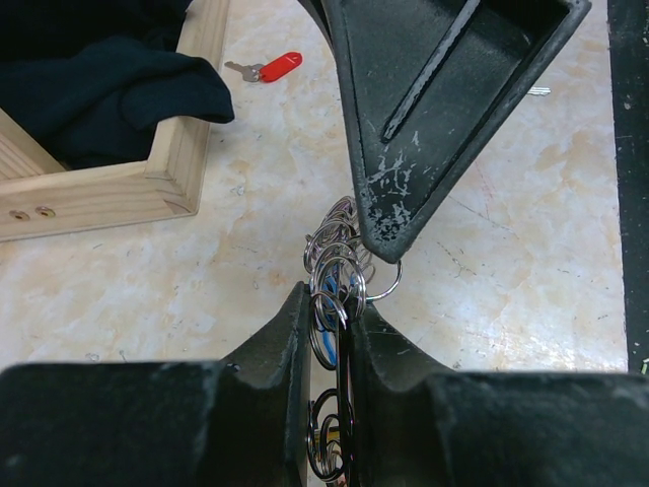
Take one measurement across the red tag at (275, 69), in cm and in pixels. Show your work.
True size ≈ 4.8 cm
Opposite edges: (260, 79), (300, 54)
Size in pixels = √((300 - 260)² + (79 - 54)²) = 47 px
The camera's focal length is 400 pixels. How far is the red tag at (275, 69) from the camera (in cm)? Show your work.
Depth = focal length · true size / size in pixels = 400 · 4.8 / 47 = 40.9 cm
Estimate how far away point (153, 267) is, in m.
0.288
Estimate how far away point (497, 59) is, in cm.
10.4
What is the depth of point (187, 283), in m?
0.276
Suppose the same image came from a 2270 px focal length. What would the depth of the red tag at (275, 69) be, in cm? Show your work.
Depth = focal length · true size / size in pixels = 2270 · 4.8 / 47 = 231.8 cm
